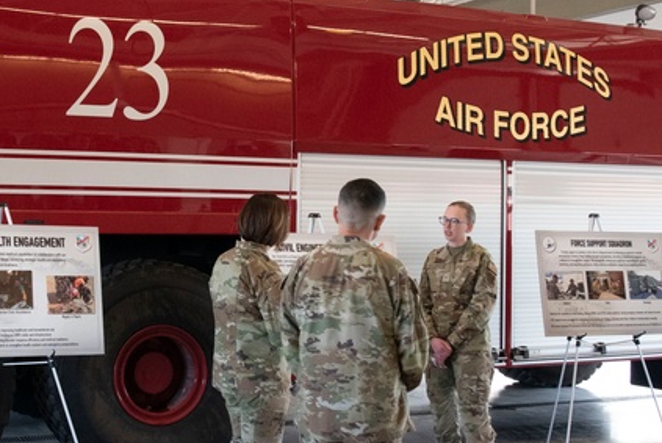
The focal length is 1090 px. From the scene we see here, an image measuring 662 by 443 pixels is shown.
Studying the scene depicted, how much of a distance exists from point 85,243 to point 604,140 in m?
4.44

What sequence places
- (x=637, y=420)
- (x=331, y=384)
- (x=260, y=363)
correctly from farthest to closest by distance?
(x=637, y=420) → (x=260, y=363) → (x=331, y=384)

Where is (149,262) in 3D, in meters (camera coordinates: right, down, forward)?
(-1.20, 0.27, 7.09)

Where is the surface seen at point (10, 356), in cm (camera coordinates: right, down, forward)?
(-179, 75, 590)

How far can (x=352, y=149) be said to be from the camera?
25.0ft

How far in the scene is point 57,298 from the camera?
19.8 ft

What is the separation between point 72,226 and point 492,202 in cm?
330

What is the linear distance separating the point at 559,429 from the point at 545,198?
2203mm

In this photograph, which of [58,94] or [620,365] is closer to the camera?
[58,94]

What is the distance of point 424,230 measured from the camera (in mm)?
7969

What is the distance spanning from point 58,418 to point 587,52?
4884 mm

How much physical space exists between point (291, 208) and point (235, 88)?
2.94 ft

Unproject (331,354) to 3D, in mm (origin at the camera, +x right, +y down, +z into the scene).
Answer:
(-5, 536, 4407)

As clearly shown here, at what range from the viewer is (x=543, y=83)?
27.9 feet

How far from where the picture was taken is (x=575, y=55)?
28.3 feet

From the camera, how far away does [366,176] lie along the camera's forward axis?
772 cm

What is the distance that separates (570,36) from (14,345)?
4.99 m

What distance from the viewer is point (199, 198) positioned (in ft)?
23.0

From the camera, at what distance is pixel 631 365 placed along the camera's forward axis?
399 inches

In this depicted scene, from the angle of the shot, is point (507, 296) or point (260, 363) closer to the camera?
point (260, 363)

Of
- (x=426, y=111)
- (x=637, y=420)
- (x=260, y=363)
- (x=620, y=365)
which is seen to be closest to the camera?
(x=260, y=363)

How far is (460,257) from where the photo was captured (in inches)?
269

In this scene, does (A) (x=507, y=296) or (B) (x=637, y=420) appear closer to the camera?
(A) (x=507, y=296)
